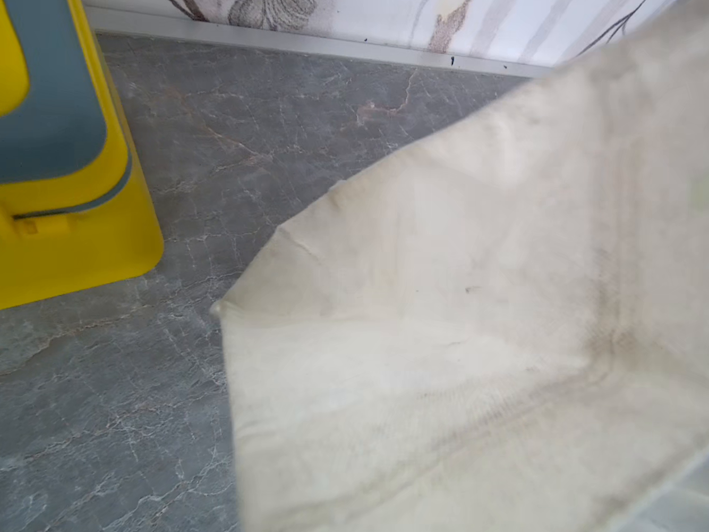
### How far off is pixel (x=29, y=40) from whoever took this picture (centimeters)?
Roughly 16.3 centimeters.

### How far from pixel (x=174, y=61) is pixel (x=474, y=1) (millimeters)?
About 330 millimeters apart.

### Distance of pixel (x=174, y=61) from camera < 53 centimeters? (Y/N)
Y

